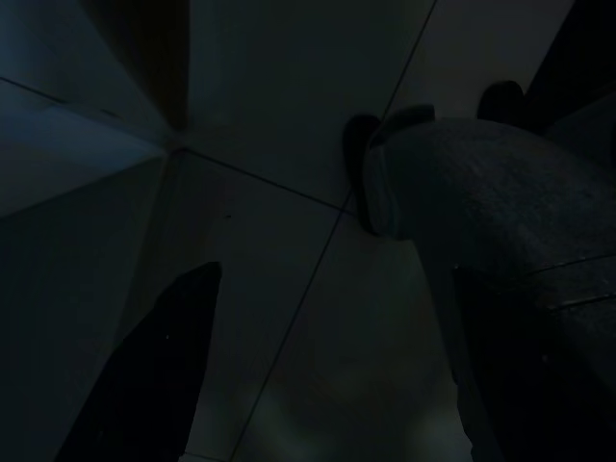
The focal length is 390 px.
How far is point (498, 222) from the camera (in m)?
0.137
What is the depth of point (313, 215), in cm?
60.8
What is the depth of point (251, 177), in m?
0.583
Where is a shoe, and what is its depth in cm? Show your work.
Position in the image: (360, 129)
Endpoints: (358, 220), (362, 114)
Apparent size = sqrt((362 - 358)^2 + (220 - 114)^2) = 106 px
True size ≈ 15.9 cm
Depth = focal length * true size / apparent size = 390 * 15.9 / 106 = 58.5 cm
